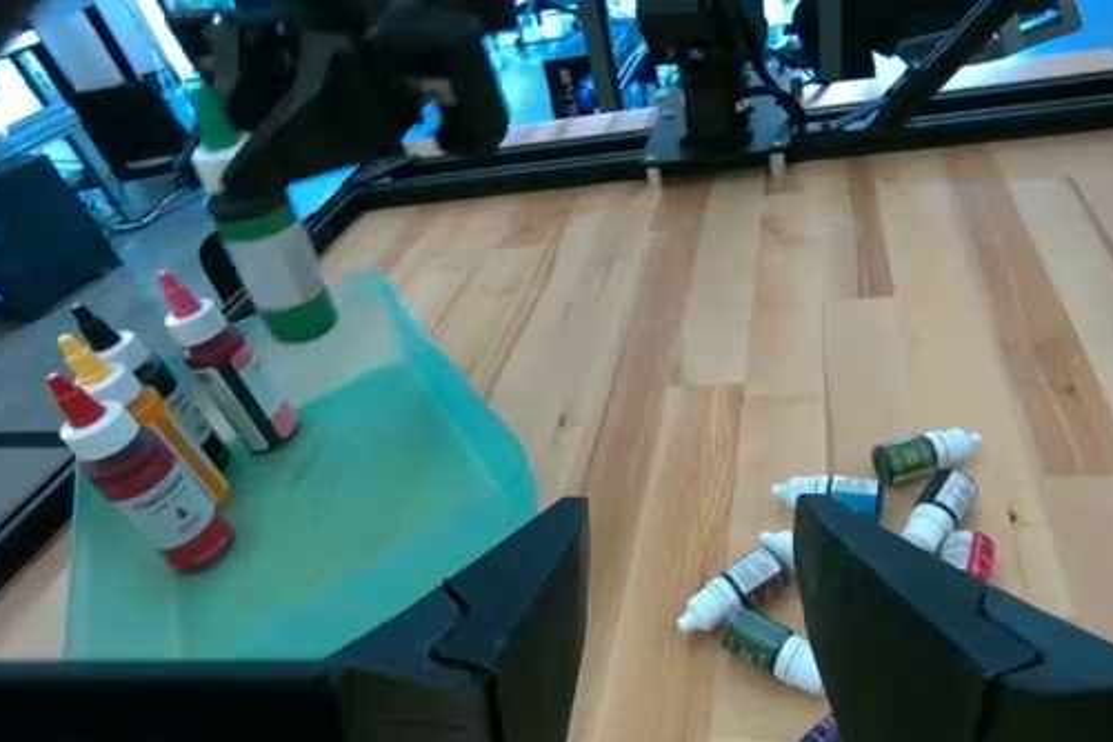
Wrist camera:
Q: Estimate the red-capped dropper bottle near (218, 354)'s real width, not how big it looks in the image. [metres] Digits only.
A: 0.031
Q: How long is the red-capped dropper bottle near (218, 354), as best you can tell in metres? Digits only.
A: 0.116
